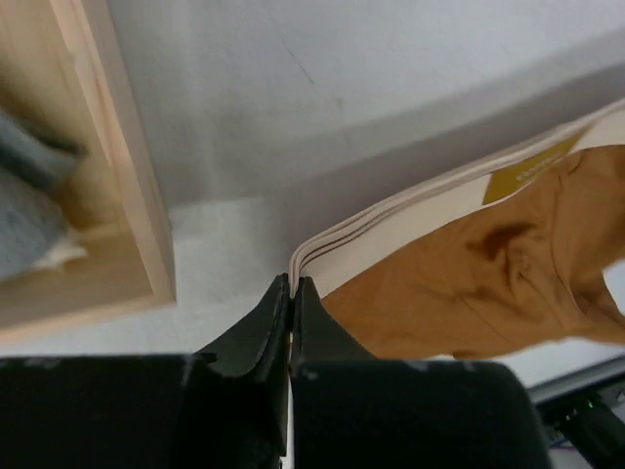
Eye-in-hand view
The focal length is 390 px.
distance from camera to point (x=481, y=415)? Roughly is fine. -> It's about 3 centimeters away.
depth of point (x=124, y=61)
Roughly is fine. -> About 14 centimeters.
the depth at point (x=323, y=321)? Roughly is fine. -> Depth: 10 centimeters.
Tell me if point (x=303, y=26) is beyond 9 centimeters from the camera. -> Yes.
